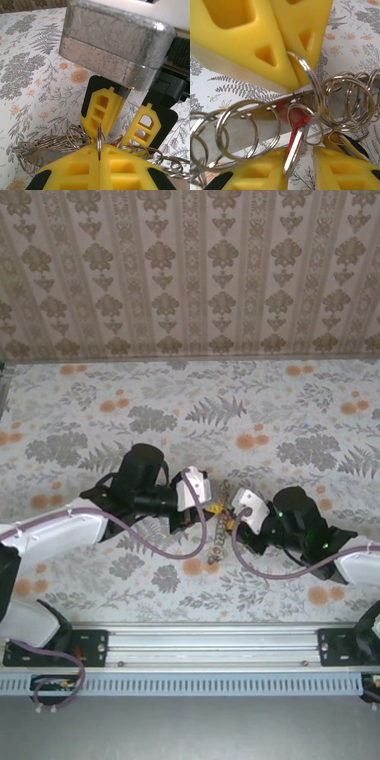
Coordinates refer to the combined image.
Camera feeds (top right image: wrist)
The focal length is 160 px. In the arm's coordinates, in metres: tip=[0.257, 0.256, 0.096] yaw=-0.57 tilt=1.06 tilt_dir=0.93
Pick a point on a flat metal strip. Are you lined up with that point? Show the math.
Flat metal strip: pixel (251, 126)
Where the gripper would land if lowered straight down: (301, 153)
Error right in the image ≈ -0.030 m
Error up in the image ≈ 0.012 m
Image right, in the arm's axes = (cos(yaw), sin(yaw)) = (cos(-0.57), sin(-0.57)) = (0.842, -0.540)
Image up, in the arm's axes = (-sin(yaw), cos(yaw)) = (0.540, 0.842)
Move = error right · image right + error up · image up = -0.030 · (0.842, -0.540) + 0.012 · (0.540, 0.842) = (-0.019, 0.026) m
Target = tip + move = (0.257, 0.256) + (-0.019, 0.026) = (0.238, 0.282) m
Length of the move = √((-0.019)² + 0.026²) = 0.032 m
Lined up (within 0.02 m)? 0.032 ≥ 0.02, so no
